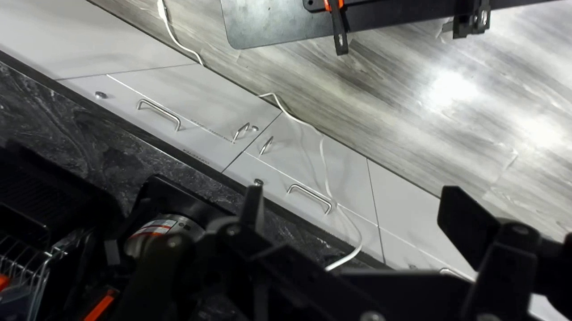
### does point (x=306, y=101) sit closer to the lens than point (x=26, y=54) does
no

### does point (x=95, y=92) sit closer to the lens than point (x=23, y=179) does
no

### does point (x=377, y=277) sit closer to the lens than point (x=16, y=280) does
yes

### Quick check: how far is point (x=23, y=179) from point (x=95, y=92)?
24.1 centimetres

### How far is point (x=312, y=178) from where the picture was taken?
93.4 centimetres

